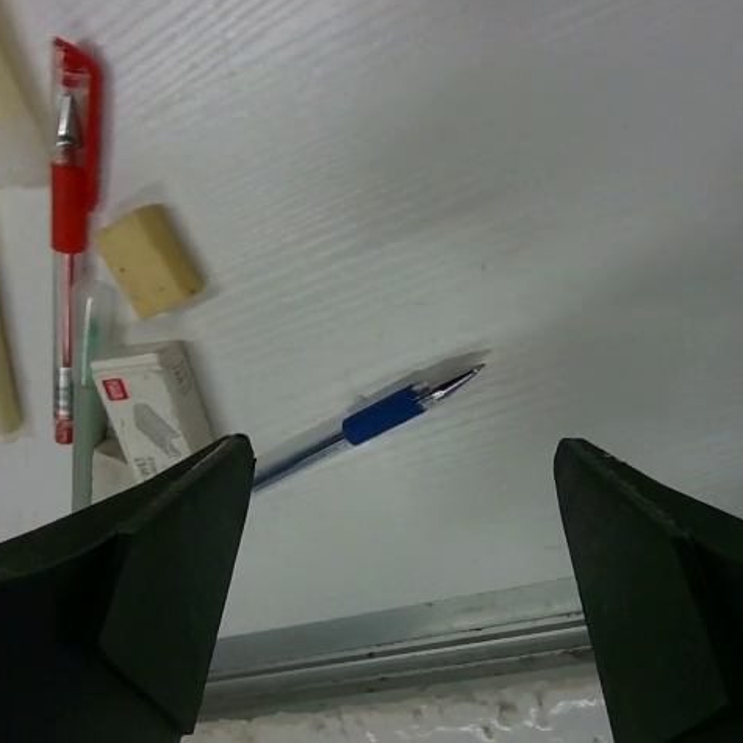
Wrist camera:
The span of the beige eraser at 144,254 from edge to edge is 1.0 in.
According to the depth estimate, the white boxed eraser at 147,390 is 8.4 in from the camera.
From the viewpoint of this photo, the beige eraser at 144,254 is 7.7 in away.
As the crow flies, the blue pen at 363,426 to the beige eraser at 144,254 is 3.5 in.
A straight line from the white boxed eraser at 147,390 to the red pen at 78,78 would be 3.9 in long.
